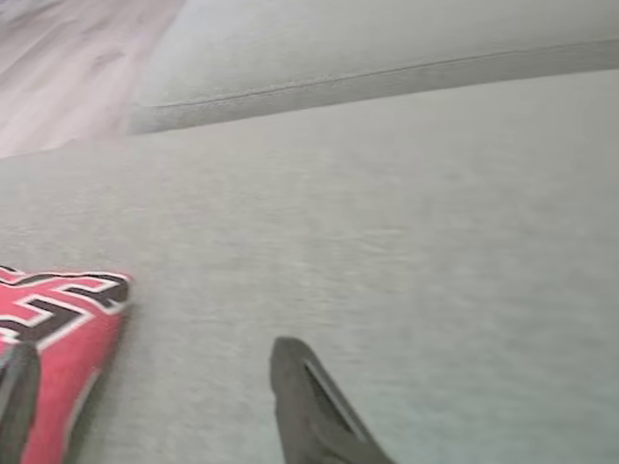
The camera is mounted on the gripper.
- farther from camera: the spot at (308, 27) than the spot at (422, 346)?
Options: Yes | No
- Yes
- How far would I have to move to get from the spot at (127, 168) to the spot at (403, 352) in a straight line?
Options: 0.130 m | 0.085 m | 0.198 m
- 0.198 m
- Distance, the spot at (86, 198) to the spot at (595, 350)?
Options: 0.485 m | 0.103 m | 0.223 m | 1.054 m
- 0.223 m
